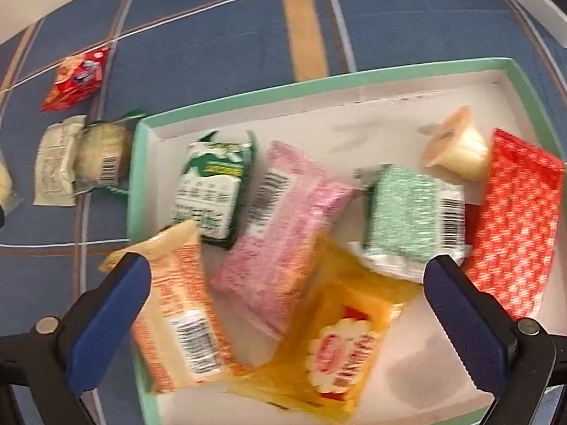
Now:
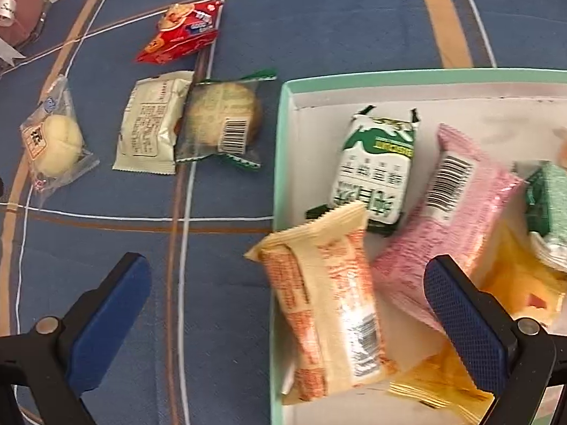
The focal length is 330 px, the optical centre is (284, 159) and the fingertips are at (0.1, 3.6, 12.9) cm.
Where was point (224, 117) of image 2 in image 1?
[102, 154]
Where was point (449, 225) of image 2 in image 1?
[263, 239]
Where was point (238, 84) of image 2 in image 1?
[112, 125]
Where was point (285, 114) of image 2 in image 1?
[143, 148]
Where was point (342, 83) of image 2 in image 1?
[189, 114]
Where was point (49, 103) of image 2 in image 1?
out of view
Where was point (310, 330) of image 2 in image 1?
[144, 330]
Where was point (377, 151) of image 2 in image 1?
[207, 174]
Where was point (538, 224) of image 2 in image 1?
[367, 233]
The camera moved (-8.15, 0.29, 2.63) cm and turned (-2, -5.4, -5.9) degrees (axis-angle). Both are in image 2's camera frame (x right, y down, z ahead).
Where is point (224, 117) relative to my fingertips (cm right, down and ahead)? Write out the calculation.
In image 1: (102, 154)
Lens distortion: too large to triangulate
Depth by eye ≈ 22.4 cm
Right of the camera = (x − centre x) × depth / focal length = (224 − 284) × 22.4 / 330 = -4.1 cm
Down from the camera = (y − centre y) × depth / focal length = (117 − 159) × 22.4 / 330 = -2.9 cm
Offset = (right, down, depth) − fingertips = (-4.1, -2.9, 22.4) − (0.1, 3.6, 12.9) = (-4.2, -6.5, 9.5) cm
Between the fingers? no
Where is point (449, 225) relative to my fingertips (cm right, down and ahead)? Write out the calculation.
In image 1: (263, 239)
Lens distortion: too large to triangulate
Depth by eye ≈ 14.7 cm
Right of the camera ≈ 8.2 cm
Down from the camera ≈ 3.3 cm
Offset = (right, down, depth) − fingertips = (8.2, 3.3, 14.7) − (0.1, 3.6, 12.9) = (8.1, -0.3, 1.8) cm
Between the fingers? no
